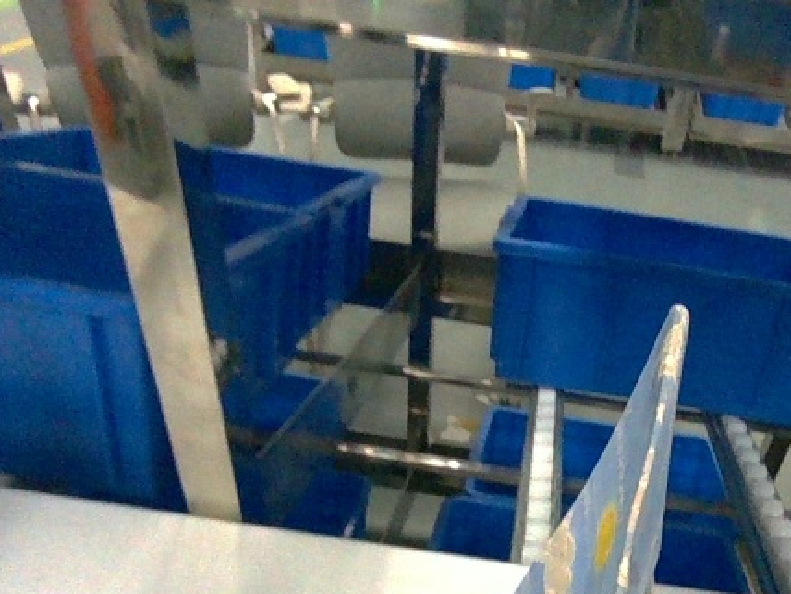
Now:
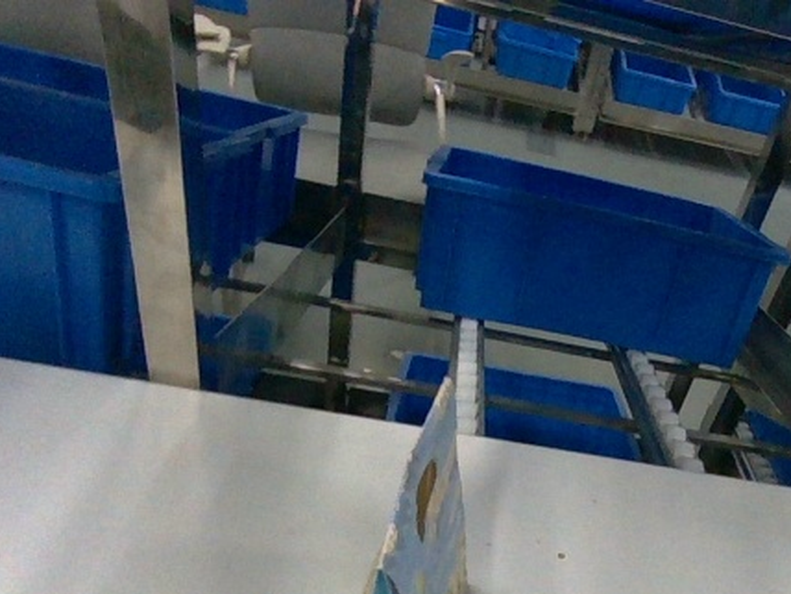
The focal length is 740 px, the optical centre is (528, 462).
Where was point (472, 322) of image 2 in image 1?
[550, 394]
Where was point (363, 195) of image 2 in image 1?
[438, 251]
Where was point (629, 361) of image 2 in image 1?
[724, 429]
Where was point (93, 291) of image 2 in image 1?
[136, 411]
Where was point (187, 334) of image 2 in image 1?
[223, 468]
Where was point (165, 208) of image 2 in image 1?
[188, 344]
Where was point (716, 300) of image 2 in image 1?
out of view
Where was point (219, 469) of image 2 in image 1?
out of view
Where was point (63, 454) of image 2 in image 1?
out of view
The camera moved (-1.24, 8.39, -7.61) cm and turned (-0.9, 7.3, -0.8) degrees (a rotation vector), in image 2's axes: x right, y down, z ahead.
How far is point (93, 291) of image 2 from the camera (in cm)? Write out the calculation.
In image 1: (136, 411)
Lens distortion: small
With the camera's turn undone = (136, 411) rotated by (0.9, -7.3, 0.8) degrees = (6, 388)
Disparity in y = 388 − 291 = 97 px
Pixels from centre = 388 − 462 = -74 px
Depth = (focal length × move down − pixels from centre × move ahead) ÷ disparity = (740 × 8.39 − (-74) × (-7.61)) ÷ 97 = (6208.6 − 563.14) ÷ 97 = 5645.46 ÷ 97 = 58.2 cm
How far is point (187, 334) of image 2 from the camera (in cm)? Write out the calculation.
In image 1: (223, 468)
Lens distortion: small
With the camera's turn undone = (223, 468) rotated by (0.9, -7.3, 0.8) degrees = (106, 451)
Disparity in y = 451 − 334 = 117 px
Pixels from centre = 451 − 462 = -11 px
Depth = (focal length × move down − pixels from centre × move ahead) ÷ disparity = (740 × 8.39 − (-11) × (-7.61)) ÷ 117 = (6208.6 − 83.71) ÷ 117 = 6124.89 ÷ 117 = 52.3 cm
